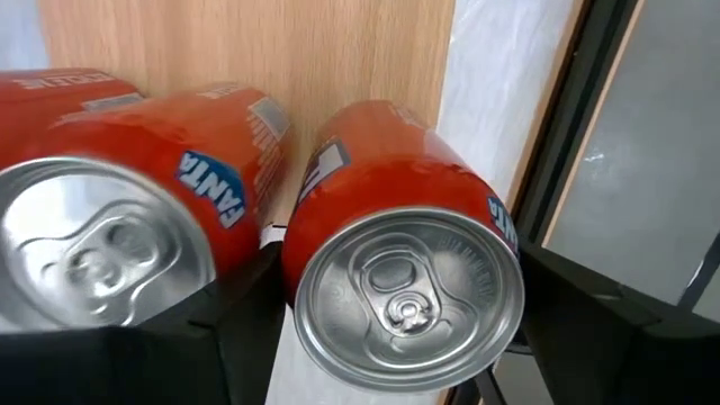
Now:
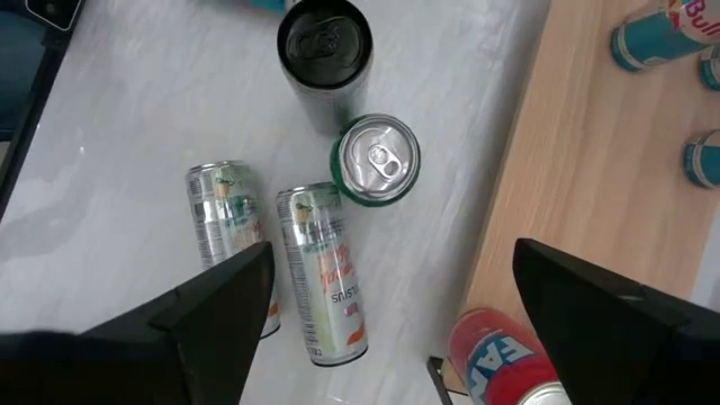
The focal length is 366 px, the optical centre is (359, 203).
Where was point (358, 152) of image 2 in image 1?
out of view
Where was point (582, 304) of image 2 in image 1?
on the gripper
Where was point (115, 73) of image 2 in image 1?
out of view
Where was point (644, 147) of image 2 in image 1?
out of view
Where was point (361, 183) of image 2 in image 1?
out of view
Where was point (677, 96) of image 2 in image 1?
out of view
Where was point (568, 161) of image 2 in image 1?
out of view
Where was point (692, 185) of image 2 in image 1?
out of view
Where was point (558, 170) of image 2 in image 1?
out of view
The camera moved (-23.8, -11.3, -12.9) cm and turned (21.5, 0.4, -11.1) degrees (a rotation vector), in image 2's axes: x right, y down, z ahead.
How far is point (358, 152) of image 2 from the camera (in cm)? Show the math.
In image 1: out of view, so can't triangulate
Depth by eye ≈ 23.9 cm
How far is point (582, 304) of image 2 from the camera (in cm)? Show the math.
In image 1: it moves with the camera, so can't triangulate
Depth by eye ≈ 7.7 cm
